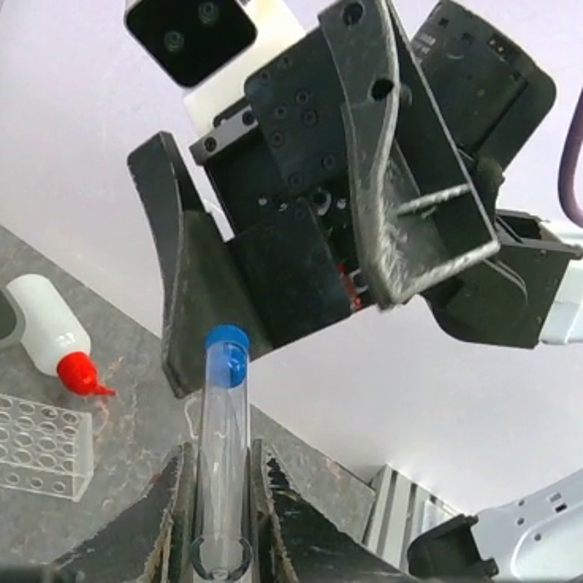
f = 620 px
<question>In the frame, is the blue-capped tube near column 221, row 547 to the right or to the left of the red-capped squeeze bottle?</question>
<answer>right</answer>
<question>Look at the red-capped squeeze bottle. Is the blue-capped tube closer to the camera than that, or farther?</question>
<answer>closer</answer>
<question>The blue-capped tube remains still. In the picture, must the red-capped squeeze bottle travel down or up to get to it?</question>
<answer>down</answer>
